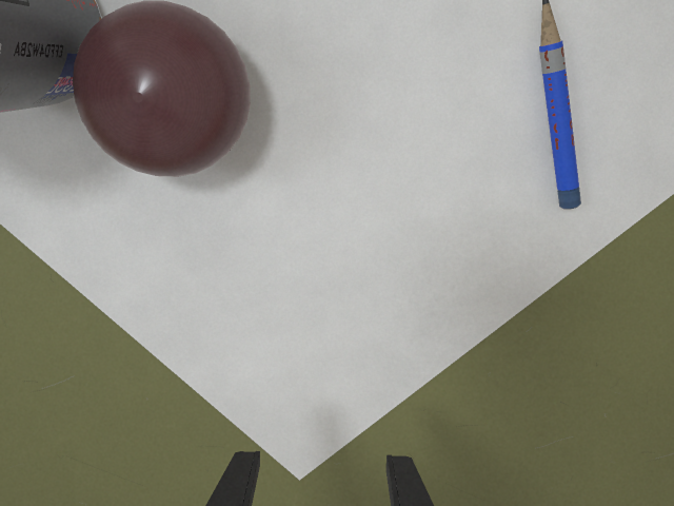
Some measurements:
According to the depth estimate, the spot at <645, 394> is 309 millimeters from the camera.
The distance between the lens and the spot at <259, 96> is 253 millimeters.
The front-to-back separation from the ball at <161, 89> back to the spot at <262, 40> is 57 millimeters.
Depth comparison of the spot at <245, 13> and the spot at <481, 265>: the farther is the spot at <481, 265>.
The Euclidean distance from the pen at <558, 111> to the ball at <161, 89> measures 172 millimeters.
